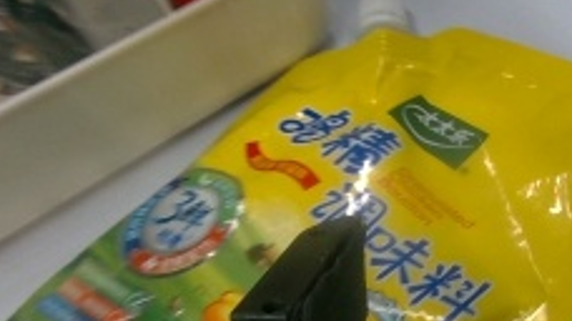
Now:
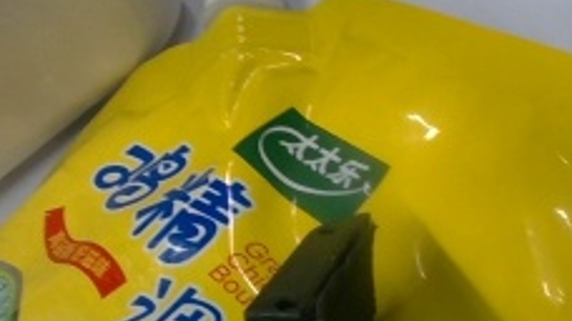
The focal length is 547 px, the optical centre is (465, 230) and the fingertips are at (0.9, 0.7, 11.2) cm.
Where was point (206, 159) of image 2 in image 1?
[365, 118]
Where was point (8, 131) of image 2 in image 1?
[212, 91]
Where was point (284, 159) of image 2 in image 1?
[417, 124]
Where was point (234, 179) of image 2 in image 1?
[389, 130]
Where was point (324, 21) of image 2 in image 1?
[441, 44]
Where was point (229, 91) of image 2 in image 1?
[377, 80]
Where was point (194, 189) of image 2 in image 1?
[362, 133]
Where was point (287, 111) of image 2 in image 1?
[417, 96]
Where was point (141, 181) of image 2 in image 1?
[316, 129]
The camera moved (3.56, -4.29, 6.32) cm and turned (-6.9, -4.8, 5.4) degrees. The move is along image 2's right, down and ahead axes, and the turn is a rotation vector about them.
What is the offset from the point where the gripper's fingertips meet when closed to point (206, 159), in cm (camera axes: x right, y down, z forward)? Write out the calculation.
In image 1: (365, 118)
Lens distortion: small
Corrected for the turn = (365, 118) rotated by (6.9, 4.8, -5.4) degrees = (396, 57)
Shift in x = 396 - 206 = 190 px
Pixels from centre = 396 - 465 = -69 px
Depth = (focal length * move right - pixels from centre * move ahead) / shift = (547 * 3.56 - (-69) * 6.32) / 190 = (1947.32 - (-436.08)) / 190 = 2383.4 / 190 = 12.5 cm
Right of the camera = (x - centre x) * depth / focal length = (206 - 465) * 12.5 / 547 = -5.9 cm
Down from the camera = (y - centre y) * depth / focal length = (159 - 230) * 12.5 / 547 = -1.6 cm
Offset = (right, down, depth) - fingertips = (-5.9, -1.6, 12.5) - (0.9, 0.7, 11.2) = (-6.8, -2.3, 1.3) cm
Between the fingers? no
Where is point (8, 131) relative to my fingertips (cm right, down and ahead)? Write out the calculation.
In image 1: (212, 91)
Lens distortion: small
Corrected for the turn = (212, 91) rotated by (6.9, 4.8, -5.4) degrees = (243, 48)
Shift in x = 243 - 8 = 235 px
Pixels from centre = 243 - 465 = -222 px
Depth = (focal length * move right - pixels from centre * move ahead) / shift = (547 * 3.56 - (-222) * 6.32) / 235 = (1947.32 - (-1403.04)) / 235 = 3350.36 / 235 = 14.3 cm
Right of the camera ~ -12.1 cm
Down from the camera ~ -2.6 cm
Offset = (right, down, depth) - fingertips = (-12.1, -2.6, 14.3) - (0.9, 0.7, 11.2) = (-13.0, -3.3, 3.1) cm
Between the fingers? no
